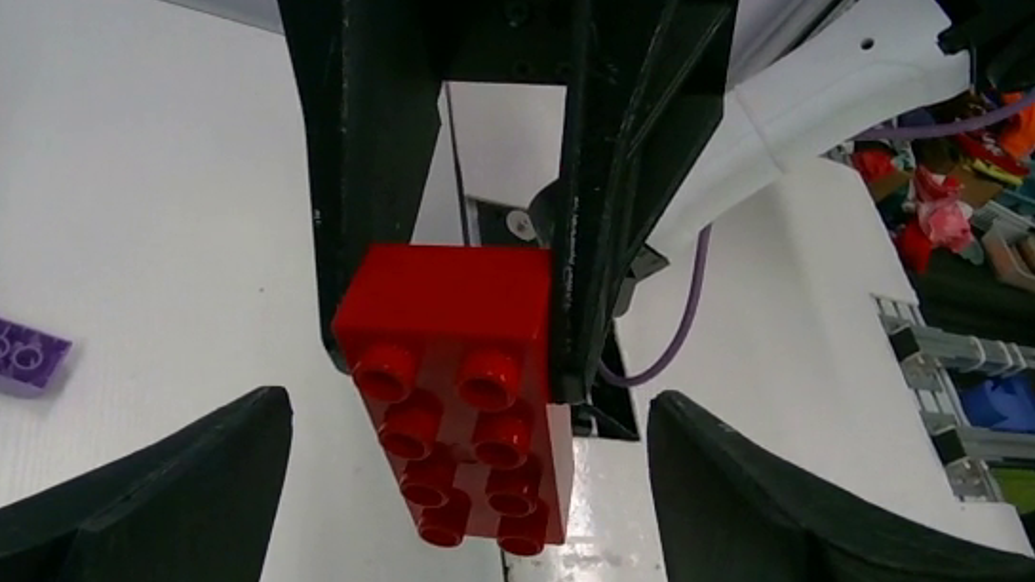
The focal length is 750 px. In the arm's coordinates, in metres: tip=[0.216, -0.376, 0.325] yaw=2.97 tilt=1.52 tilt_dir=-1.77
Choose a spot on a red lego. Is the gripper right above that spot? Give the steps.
Red lego: at (442, 328)
Where the gripper would land: (463, 404)
Gap right in the picture ~ -0.020 m
Gap up in the picture ~ -0.013 m (measured parallel to the ground, though from here the point appears above the landing spot)
Picture right, in the arm's axes = (cos(yaw), sin(yaw)) = (cos(2.97), sin(2.97)) = (-0.985, 0.171)
Picture up, in the arm's axes = (-sin(yaw), cos(yaw)) = (-0.171, -0.985)
Move = gap right * picture right + gap up * picture up = -0.020 * (-0.985, 0.171) + (-0.013) * (-0.171, -0.985) = (0.022, 0.009) m
Goal = tip + move = (0.216, -0.376) + (0.022, 0.009) = (0.238, -0.367) m
Length of the move = sqrt(0.022**2 + 0.009**2) = 0.024 m
Lined up (within 0.02 m)? 0.024 >= 0.02, so no
